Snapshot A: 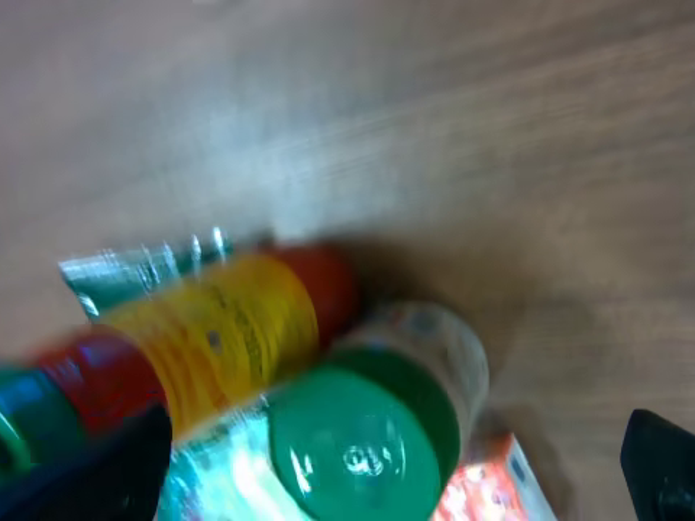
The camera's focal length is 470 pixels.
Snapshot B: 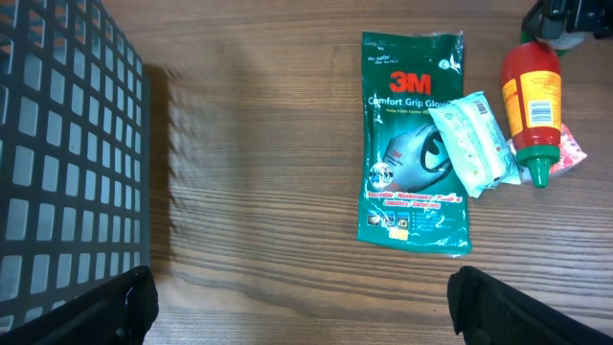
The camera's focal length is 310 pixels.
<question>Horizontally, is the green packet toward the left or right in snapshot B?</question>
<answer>Right.</answer>
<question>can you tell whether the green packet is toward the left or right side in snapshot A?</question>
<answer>Left.</answer>
